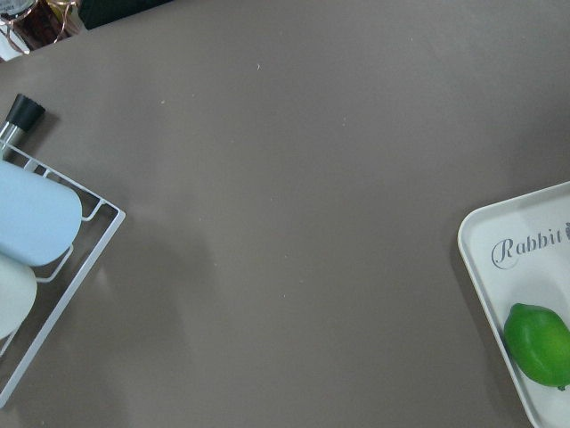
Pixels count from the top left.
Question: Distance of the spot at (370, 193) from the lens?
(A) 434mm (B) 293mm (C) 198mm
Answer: (A)

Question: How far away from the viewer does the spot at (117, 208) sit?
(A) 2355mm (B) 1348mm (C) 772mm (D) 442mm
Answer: (D)

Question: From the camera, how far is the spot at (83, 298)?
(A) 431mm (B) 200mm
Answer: (A)

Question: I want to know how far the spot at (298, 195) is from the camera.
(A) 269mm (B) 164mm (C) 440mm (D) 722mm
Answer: (C)

